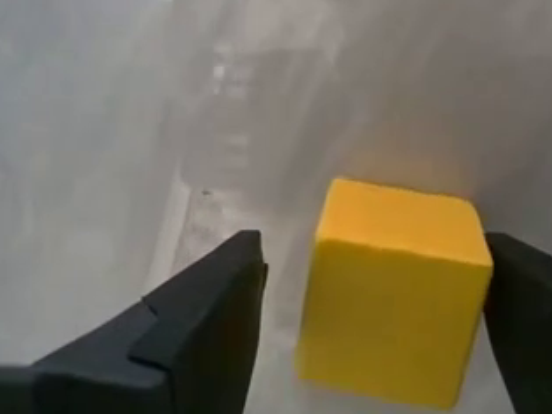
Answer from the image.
[INFO] breadth of the yellow cube near (x=391, y=288): 2.8 cm.
[INFO] the yellow cube near (x=391, y=288) maximum length: 4.0 cm.
[INFO] the yellow cube near (x=391, y=288) z distance from camera: 9.2 cm.
